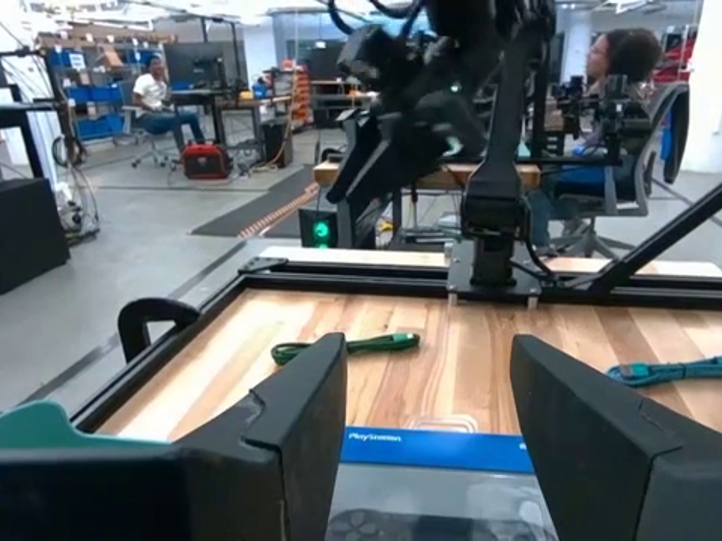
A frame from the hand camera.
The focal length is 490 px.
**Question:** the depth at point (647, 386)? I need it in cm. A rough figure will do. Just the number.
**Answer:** 47

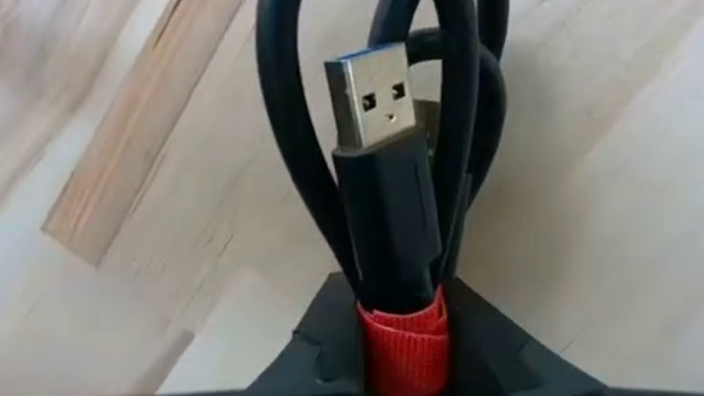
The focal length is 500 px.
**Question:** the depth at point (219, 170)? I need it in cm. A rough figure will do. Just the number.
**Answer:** 11

